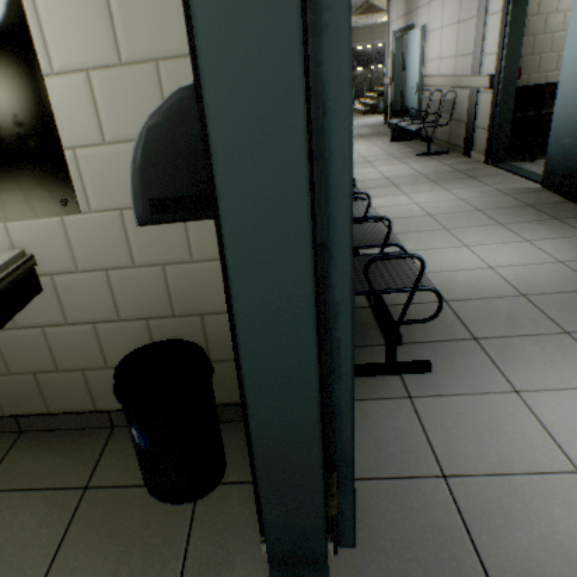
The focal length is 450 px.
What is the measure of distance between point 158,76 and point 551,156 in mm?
5018

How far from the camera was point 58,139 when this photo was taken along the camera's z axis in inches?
64.0

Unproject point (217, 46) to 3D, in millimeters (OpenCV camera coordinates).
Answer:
(-137, -454, 852)

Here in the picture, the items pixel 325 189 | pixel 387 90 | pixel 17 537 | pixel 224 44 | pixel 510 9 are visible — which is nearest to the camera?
pixel 224 44

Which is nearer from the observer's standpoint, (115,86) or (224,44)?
(224,44)

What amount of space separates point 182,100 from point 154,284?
107cm

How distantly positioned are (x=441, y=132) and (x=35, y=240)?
335 inches

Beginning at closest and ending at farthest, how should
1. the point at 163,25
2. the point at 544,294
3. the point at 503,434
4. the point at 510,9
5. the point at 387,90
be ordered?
the point at 163,25, the point at 503,434, the point at 544,294, the point at 510,9, the point at 387,90

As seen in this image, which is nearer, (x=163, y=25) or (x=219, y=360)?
(x=163, y=25)

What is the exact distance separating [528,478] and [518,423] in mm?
319

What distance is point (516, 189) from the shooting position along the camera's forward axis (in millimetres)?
5654

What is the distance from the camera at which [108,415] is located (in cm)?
215

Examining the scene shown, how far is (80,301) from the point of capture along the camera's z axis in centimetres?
191

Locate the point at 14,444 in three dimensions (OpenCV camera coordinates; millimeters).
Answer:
(-1388, 791, 2097)

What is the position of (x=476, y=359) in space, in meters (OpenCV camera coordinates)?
(1.01, 0.39, 2.57)

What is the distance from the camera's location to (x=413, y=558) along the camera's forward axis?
5.04ft

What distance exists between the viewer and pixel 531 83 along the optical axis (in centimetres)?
728

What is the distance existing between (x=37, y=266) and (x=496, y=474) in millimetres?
2072

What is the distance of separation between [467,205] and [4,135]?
4.74m

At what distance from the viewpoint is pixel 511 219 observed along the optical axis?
4.69m

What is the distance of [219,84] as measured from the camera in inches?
34.6

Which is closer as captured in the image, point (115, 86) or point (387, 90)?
point (115, 86)

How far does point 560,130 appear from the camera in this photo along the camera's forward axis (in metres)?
5.09
